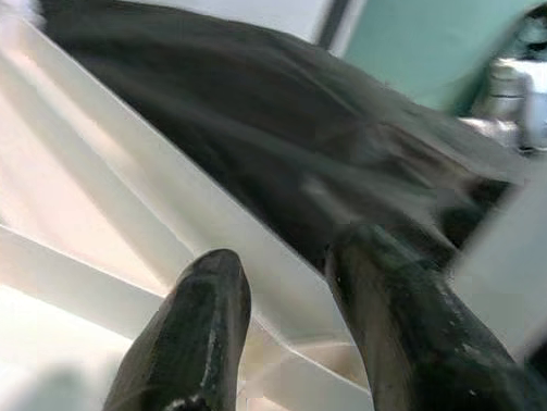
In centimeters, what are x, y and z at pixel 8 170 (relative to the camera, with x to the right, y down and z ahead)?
(-14.6, -2.0, 23.5)

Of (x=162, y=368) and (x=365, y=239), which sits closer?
(x=162, y=368)

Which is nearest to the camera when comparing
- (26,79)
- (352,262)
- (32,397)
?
(352,262)

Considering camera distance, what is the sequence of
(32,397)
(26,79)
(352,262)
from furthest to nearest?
(26,79) > (32,397) > (352,262)

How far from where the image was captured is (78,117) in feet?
0.923

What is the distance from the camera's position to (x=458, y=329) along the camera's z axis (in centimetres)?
6.4

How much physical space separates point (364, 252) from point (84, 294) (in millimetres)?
126

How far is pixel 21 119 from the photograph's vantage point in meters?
0.275

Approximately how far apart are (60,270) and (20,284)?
0.017 m

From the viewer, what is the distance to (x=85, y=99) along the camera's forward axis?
0.942 feet

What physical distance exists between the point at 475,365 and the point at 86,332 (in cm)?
14.4

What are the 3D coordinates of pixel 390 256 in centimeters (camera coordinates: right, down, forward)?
(2.1, 0.9, 8.0)

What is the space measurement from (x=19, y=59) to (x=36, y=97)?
4.4 cm

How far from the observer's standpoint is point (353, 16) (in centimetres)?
91.0

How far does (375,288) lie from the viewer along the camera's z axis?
2.97 inches

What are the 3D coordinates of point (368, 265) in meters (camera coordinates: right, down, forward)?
(0.017, 0.011, 0.080)

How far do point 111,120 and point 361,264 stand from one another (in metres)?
0.235

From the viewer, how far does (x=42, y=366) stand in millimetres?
148

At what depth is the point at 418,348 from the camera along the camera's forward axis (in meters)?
0.064

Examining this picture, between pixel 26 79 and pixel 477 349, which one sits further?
pixel 26 79

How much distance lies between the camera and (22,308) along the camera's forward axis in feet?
0.530

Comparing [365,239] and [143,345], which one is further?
[365,239]
